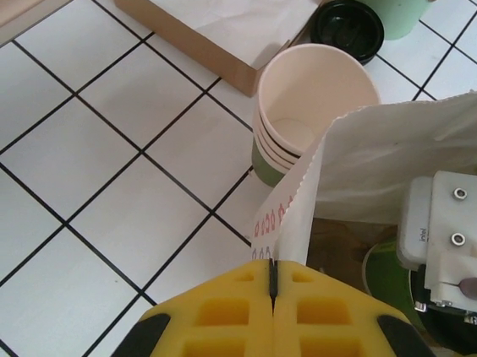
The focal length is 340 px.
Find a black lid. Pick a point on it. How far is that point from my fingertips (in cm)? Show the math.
Where the fingertips would meet: pixel (274, 277), depth ≈ 9.4 cm
Black lid: pixel (347, 24), depth ≈ 43.1 cm
Forward = object depth - fingertip depth = 43.1 - 9.4 = 33.7 cm
Right of the fingertips ≈ 10.0 cm
Down from the fingertips ≈ -20.6 cm
Distance = sqrt(forward^2 + right^2 + down^2) = sqrt(33.7^2 + 10.0^2 + (-20.6)^2) = 40.7 cm
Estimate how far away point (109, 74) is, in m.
0.378
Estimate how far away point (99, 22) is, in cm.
39.7
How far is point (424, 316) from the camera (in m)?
0.202
